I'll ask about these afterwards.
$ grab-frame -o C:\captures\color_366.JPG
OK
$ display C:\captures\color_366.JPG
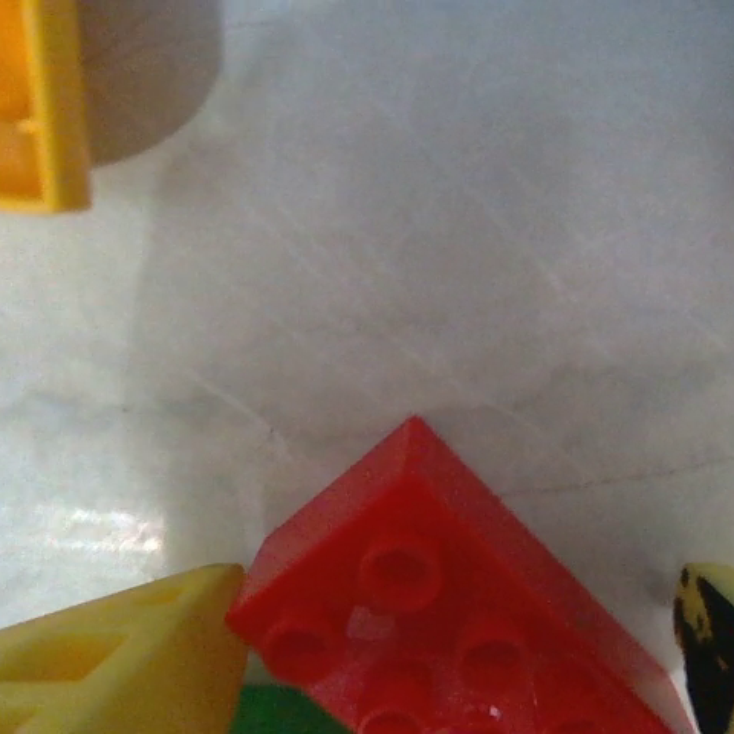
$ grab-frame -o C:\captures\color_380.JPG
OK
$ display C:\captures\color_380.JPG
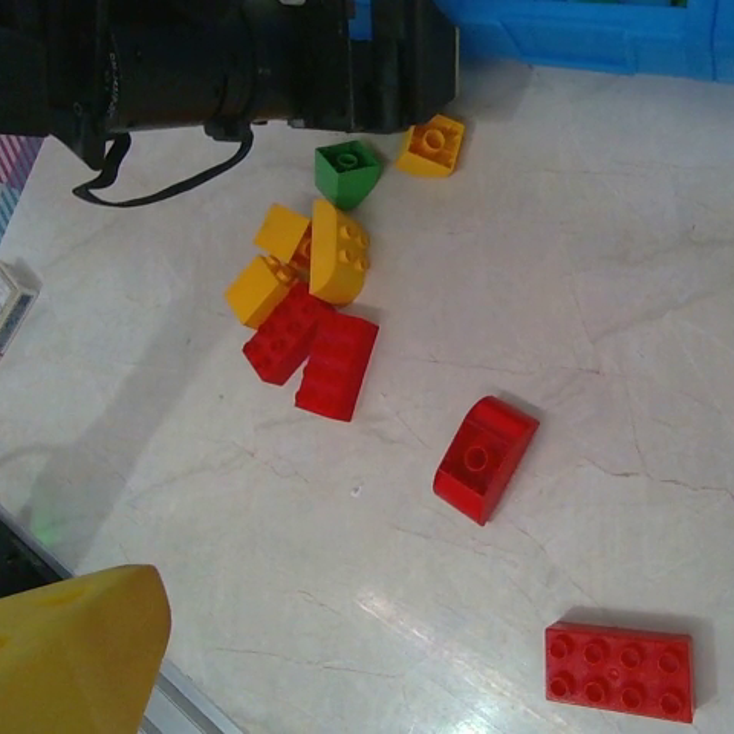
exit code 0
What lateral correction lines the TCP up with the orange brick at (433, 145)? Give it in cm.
1.5 cm to the left
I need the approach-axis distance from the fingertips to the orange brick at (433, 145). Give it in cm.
approx. 33.0 cm
